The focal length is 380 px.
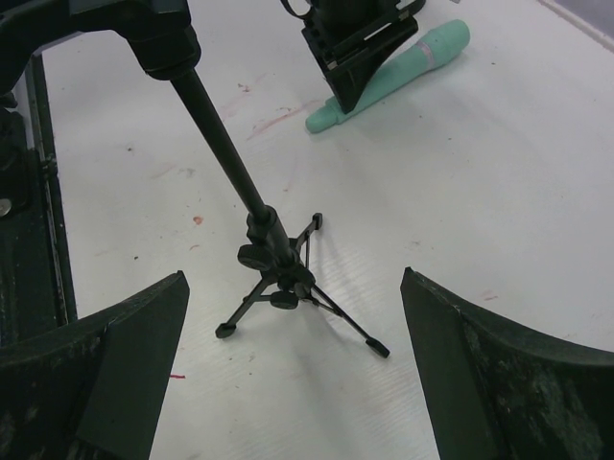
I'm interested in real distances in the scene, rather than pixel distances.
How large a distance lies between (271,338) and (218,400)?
0.072m

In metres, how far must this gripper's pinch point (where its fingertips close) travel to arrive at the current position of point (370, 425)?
0.227

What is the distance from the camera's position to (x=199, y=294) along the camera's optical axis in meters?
0.395

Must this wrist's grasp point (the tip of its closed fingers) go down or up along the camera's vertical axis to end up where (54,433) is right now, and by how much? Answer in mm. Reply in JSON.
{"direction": "down", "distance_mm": 19}

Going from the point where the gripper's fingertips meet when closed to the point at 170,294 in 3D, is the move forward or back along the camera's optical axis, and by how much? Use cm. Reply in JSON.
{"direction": "back", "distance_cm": 1.9}

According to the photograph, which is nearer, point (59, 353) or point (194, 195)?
point (59, 353)

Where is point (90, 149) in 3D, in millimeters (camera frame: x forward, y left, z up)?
(525, 308, 117)

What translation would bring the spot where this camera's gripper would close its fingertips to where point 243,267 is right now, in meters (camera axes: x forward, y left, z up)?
(0.254, 0.065, -0.019)

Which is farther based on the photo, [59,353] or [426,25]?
[426,25]

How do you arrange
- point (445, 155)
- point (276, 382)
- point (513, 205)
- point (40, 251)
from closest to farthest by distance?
point (276, 382) → point (513, 205) → point (445, 155) → point (40, 251)

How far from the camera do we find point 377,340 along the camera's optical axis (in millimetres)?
336

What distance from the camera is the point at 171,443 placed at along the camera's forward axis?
33.3 cm

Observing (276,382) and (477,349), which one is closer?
(477,349)

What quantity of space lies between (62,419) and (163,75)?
0.105m

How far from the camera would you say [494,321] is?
0.092m

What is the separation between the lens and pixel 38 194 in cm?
49.7

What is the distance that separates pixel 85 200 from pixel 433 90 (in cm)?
46.6

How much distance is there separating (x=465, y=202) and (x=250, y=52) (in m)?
0.389

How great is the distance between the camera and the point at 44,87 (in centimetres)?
60.9

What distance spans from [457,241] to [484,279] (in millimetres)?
46

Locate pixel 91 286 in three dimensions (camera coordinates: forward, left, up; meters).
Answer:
(0.421, 0.246, -0.061)

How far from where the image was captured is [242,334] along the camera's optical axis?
0.368 m

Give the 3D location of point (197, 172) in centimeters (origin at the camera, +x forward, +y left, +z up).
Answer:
(47.3, 14.2, 7.6)

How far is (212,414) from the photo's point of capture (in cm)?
33.9

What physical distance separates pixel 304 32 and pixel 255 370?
344 mm

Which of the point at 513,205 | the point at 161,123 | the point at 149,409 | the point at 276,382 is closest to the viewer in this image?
the point at 149,409

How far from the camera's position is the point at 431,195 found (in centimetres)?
40.7
